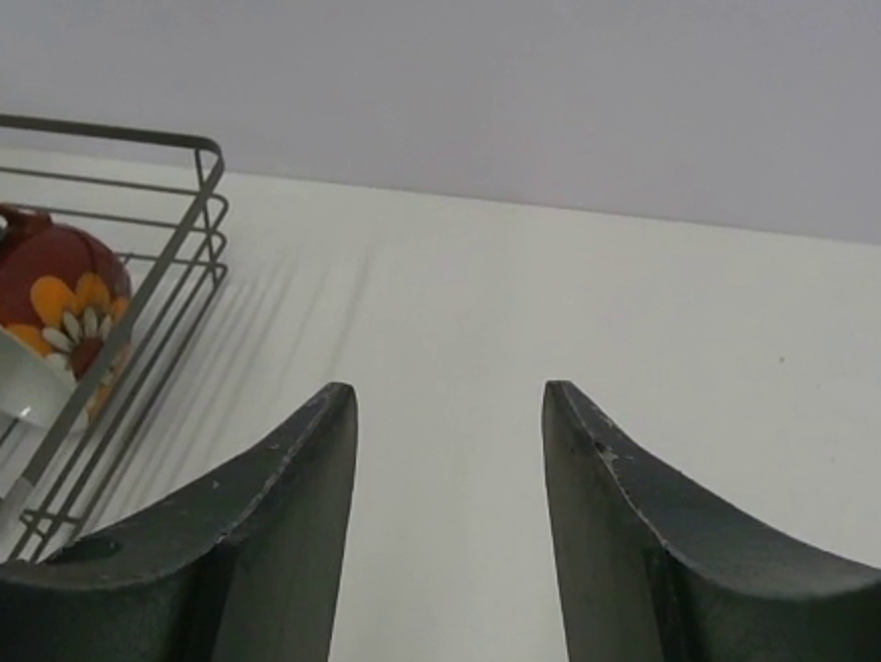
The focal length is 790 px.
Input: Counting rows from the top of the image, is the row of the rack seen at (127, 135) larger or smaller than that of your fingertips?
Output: The row number is smaller for the rack seen at (127, 135).
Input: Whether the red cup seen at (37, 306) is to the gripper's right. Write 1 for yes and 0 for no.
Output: 0
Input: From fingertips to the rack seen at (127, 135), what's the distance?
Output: The fingertips are 41.3 centimetres from the rack seen at (127, 135).
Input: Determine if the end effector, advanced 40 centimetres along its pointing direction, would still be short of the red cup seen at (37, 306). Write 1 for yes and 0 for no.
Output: 0
